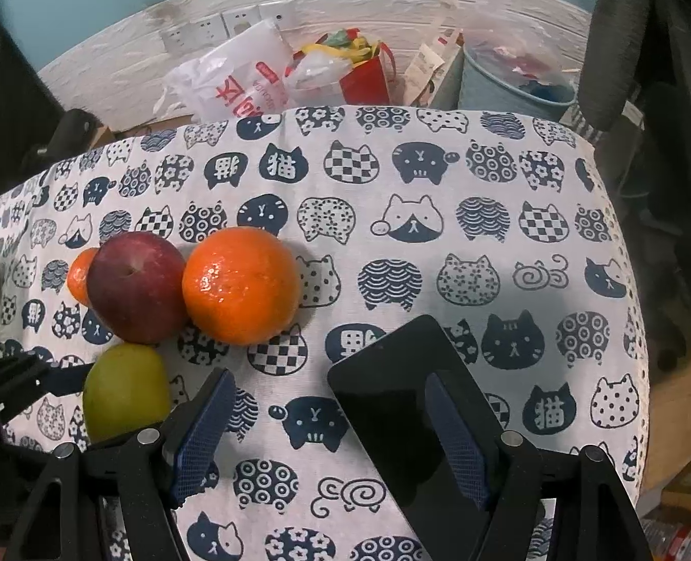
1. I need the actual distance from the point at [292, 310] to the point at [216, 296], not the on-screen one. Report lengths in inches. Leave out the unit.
1.6
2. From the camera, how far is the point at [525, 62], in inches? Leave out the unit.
14.6
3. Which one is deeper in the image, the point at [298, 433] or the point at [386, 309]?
point at [386, 309]
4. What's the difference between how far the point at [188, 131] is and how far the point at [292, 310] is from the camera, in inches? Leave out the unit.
2.4
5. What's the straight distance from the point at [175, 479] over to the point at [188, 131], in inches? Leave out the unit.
10.5
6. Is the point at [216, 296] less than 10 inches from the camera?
yes
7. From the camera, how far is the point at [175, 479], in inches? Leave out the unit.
2.2
